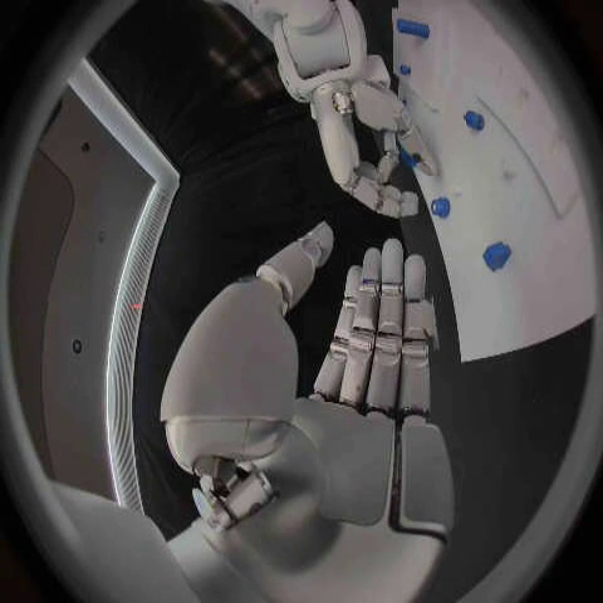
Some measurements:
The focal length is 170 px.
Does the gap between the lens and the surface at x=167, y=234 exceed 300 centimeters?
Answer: no
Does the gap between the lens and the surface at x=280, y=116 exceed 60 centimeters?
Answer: yes
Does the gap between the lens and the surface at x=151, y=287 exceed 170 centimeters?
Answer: no
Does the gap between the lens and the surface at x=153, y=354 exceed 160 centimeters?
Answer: no
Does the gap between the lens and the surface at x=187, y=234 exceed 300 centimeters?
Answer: no
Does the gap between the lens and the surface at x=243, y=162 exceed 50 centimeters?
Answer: yes
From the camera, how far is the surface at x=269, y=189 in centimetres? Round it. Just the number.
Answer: 90
